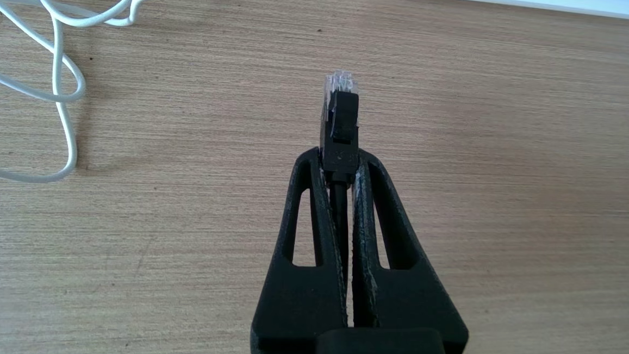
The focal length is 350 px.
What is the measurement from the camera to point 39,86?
0.492 feet

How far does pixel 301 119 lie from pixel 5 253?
0.437ft

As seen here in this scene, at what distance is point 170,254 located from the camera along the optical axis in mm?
147

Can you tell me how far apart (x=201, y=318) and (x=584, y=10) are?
0.825 feet

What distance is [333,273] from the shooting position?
0.083 m

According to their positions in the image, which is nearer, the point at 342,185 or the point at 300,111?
the point at 342,185

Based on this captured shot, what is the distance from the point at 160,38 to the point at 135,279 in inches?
4.25

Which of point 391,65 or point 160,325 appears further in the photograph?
point 391,65

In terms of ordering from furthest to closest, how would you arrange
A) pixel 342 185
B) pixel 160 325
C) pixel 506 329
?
1. pixel 506 329
2. pixel 160 325
3. pixel 342 185

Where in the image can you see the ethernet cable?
(341,118)

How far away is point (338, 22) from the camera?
0.595 ft

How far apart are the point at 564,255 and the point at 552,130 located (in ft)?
0.218

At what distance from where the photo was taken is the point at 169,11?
0.165 meters

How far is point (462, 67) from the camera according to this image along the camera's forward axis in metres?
0.191

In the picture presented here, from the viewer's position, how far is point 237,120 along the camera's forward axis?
162mm

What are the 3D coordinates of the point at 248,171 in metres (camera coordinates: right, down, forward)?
(-0.030, -0.002, 0.159)

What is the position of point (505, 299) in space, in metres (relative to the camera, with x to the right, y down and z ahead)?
(0.092, 0.059, 0.171)

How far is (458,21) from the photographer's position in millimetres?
195
